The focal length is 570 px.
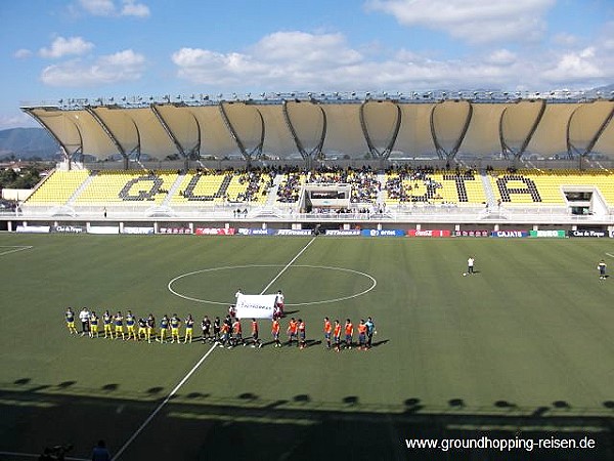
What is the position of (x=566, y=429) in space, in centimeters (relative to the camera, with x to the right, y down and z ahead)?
(580, 445, 1277)

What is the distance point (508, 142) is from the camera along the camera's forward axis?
63.8 metres

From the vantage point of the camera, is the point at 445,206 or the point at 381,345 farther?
the point at 445,206

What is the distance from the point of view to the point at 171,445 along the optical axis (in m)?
12.3

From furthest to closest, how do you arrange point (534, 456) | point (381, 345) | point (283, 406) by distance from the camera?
point (381, 345), point (283, 406), point (534, 456)

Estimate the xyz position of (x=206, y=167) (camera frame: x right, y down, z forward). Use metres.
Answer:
(-12.35, -7.71, 69.94)

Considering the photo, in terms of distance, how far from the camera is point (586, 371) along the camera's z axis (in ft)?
53.7

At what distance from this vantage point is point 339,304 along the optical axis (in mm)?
24812

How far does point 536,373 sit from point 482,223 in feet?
121

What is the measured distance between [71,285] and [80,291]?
1946 mm

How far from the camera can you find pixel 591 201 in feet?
191

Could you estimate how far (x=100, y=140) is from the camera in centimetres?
6944

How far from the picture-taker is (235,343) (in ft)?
63.9

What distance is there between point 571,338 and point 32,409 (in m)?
16.8

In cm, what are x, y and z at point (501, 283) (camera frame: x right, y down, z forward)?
(997, 269, 2919)

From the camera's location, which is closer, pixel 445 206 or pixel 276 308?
pixel 276 308

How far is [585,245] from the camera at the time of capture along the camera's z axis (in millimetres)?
43656

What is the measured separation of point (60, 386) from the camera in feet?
51.4

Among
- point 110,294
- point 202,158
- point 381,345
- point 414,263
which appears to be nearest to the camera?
point 381,345

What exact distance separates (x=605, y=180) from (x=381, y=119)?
24.2m

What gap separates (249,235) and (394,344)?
3432 centimetres

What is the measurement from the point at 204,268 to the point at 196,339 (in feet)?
47.9

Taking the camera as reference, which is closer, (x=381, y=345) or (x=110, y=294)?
(x=381, y=345)
